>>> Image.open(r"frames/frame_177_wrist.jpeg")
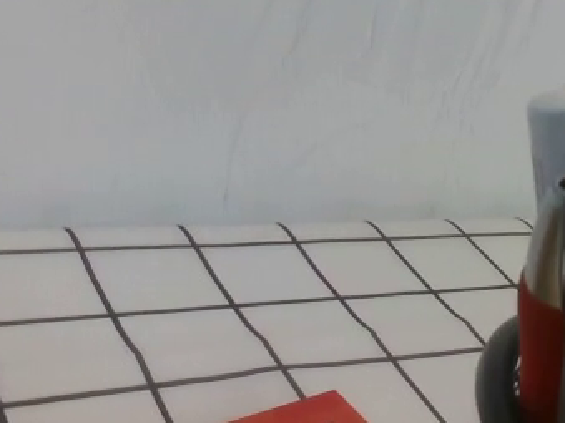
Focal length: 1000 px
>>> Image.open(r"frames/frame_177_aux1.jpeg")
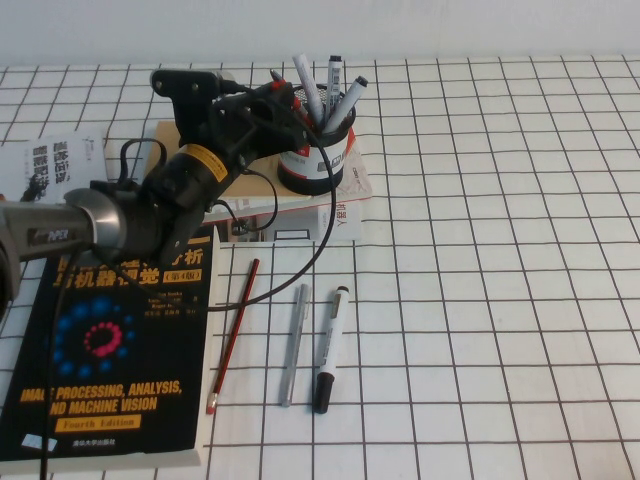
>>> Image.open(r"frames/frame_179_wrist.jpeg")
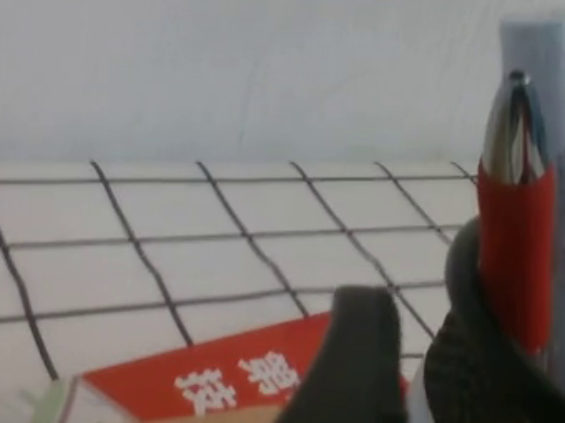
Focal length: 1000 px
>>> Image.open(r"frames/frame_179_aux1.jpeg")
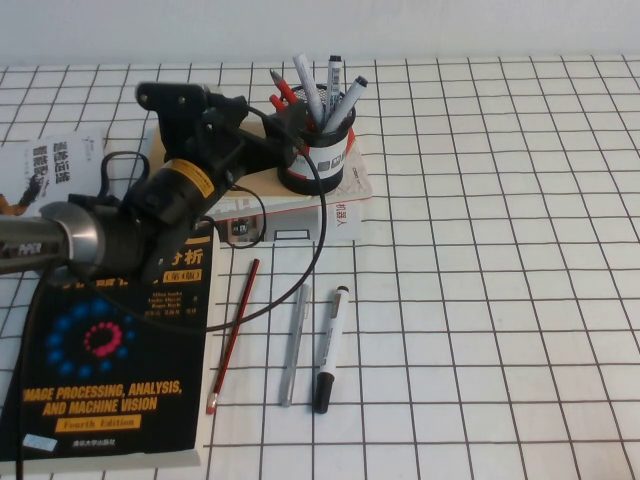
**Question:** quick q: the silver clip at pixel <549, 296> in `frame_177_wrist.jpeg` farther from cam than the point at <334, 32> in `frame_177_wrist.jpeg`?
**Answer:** no

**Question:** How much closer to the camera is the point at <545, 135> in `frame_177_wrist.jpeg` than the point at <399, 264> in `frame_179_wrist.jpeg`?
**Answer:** 0.257 meters

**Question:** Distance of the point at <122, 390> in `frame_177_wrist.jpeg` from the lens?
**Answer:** 0.318 meters

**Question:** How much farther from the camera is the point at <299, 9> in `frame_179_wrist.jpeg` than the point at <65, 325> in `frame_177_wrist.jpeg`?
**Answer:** 0.086 meters

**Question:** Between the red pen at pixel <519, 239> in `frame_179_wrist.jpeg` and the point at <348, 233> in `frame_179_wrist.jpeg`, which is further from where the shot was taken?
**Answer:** the point at <348, 233> in `frame_179_wrist.jpeg`

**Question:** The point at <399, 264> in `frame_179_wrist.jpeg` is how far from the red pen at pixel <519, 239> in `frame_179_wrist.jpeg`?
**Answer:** 0.254 meters

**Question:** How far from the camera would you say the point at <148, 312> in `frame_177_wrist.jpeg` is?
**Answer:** 0.358 meters

